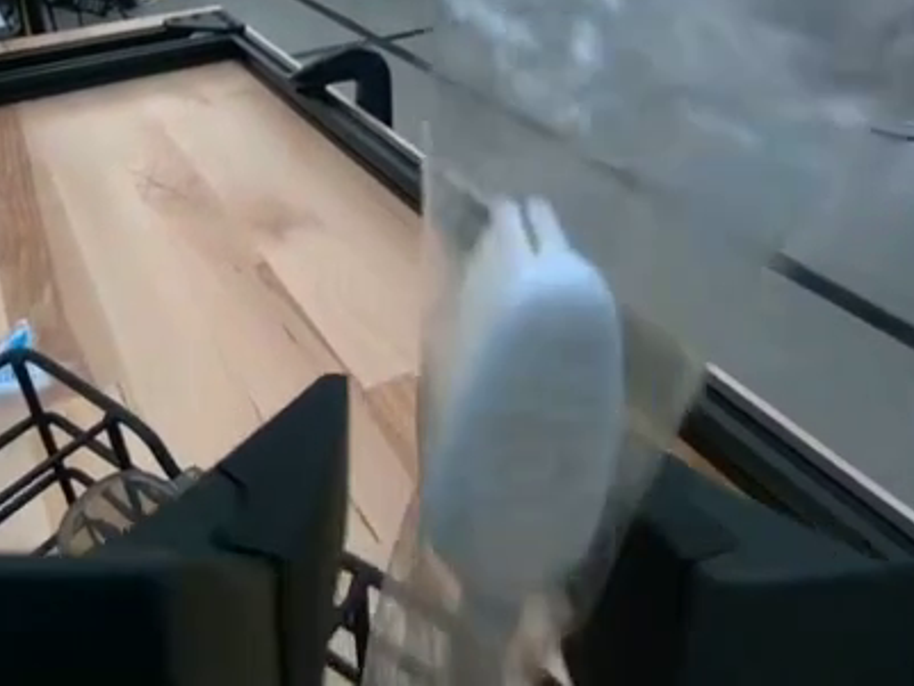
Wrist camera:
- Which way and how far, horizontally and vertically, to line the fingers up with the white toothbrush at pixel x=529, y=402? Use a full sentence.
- Depth aside, aligning with the white toothbrush at pixel x=529, y=402 needs a move of 0.3 centimetres to the right and 2.5 centimetres up.
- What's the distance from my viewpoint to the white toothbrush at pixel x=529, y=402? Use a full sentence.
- From the viewpoint of this photo, the white toothbrush at pixel x=529, y=402 is 6.0 centimetres away.
